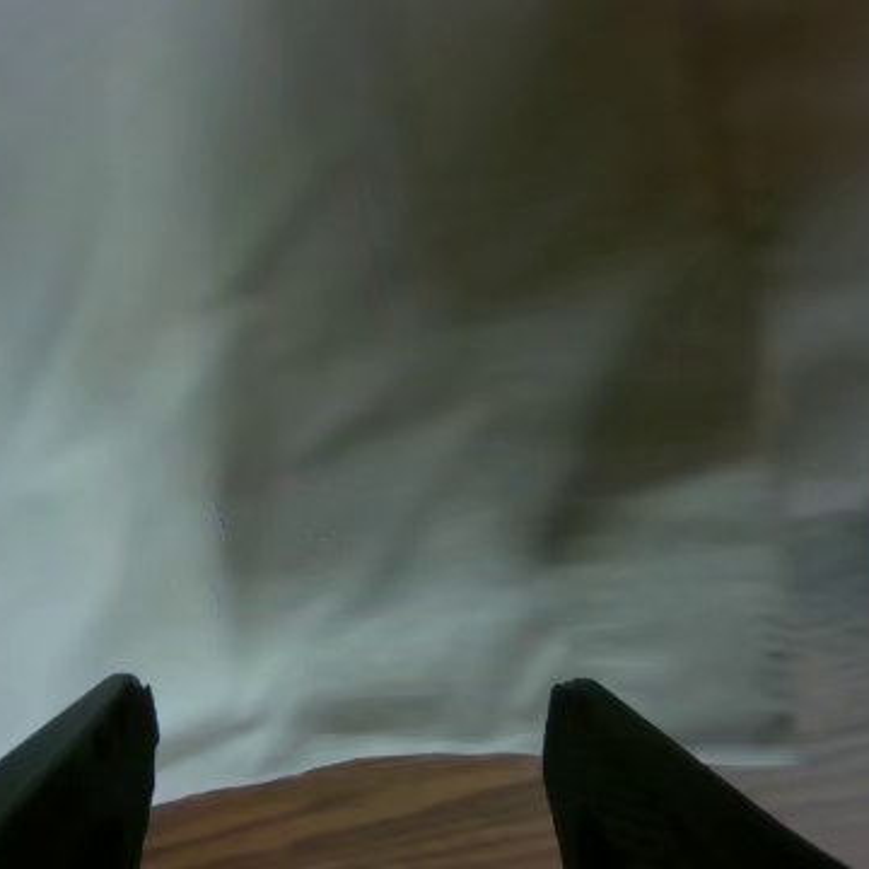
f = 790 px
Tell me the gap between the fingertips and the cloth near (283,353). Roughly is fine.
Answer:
Approximately 5 cm.
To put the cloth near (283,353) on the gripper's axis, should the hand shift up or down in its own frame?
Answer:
Up.
